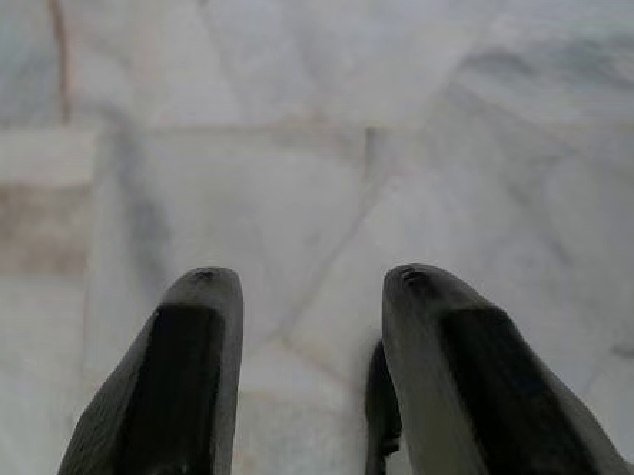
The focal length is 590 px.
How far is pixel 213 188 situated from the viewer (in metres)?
0.711

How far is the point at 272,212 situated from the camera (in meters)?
0.703

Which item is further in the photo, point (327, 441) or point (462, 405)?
point (327, 441)

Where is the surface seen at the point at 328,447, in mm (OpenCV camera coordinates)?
(12, 232, 643)

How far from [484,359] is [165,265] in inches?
25.75

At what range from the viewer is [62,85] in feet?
2.483

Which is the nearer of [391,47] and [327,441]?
[327,441]

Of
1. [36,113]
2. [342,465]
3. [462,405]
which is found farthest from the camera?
[36,113]

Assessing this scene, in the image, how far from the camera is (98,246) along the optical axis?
69.6 cm

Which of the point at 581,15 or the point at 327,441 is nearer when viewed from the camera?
the point at 327,441

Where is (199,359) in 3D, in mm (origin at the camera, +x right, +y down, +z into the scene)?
(-14, 14, 68)

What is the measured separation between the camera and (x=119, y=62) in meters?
0.759

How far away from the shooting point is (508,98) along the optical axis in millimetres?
748

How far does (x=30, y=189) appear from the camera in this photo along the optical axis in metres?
0.720

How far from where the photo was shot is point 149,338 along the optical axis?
0.071 m

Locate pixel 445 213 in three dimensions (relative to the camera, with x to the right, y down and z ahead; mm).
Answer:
(152, -28, 705)

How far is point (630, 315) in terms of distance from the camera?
2.266ft

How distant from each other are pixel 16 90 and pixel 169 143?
24.1 centimetres

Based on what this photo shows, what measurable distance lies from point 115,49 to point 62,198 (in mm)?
217

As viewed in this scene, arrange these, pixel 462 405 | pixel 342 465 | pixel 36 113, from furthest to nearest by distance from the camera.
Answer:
pixel 36 113 → pixel 342 465 → pixel 462 405

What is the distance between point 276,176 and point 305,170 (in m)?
0.036

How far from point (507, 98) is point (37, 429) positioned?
0.695 meters

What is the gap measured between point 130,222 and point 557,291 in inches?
20.17
